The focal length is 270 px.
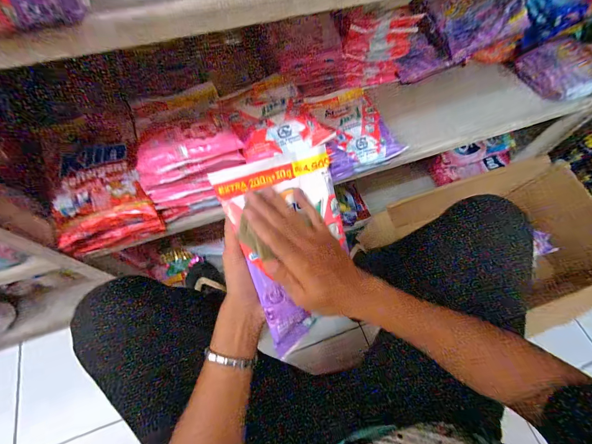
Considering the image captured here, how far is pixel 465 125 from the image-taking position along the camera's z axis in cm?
81.9

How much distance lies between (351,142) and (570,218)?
81.4 cm

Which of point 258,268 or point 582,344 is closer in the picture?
point 258,268

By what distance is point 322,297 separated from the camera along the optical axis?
12.14 inches

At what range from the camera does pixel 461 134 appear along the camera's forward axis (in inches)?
32.93

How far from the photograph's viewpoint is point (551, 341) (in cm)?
91.4

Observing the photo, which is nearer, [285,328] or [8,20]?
[8,20]

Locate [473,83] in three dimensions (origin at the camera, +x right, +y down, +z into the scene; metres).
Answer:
(0.480, -0.375, 0.748)

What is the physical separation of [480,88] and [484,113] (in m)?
0.07

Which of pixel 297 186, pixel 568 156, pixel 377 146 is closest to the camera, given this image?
pixel 297 186

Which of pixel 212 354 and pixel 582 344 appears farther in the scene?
pixel 582 344

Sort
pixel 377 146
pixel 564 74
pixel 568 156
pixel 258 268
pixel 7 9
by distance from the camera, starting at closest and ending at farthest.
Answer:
pixel 7 9 → pixel 258 268 → pixel 377 146 → pixel 564 74 → pixel 568 156

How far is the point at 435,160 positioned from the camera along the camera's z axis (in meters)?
0.90

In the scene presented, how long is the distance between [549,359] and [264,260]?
1.180ft

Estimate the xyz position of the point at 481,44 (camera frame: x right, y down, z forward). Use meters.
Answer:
(0.459, -0.440, 0.682)

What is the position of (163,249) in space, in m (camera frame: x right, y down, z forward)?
(-0.389, 0.081, 0.802)

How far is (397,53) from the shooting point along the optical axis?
0.64m

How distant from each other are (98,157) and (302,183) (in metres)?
0.36

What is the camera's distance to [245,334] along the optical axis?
0.32 m

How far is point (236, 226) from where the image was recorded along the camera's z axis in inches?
11.67

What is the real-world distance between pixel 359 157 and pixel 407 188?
495mm

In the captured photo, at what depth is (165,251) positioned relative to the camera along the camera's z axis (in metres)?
0.80

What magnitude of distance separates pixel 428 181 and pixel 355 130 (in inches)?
19.26
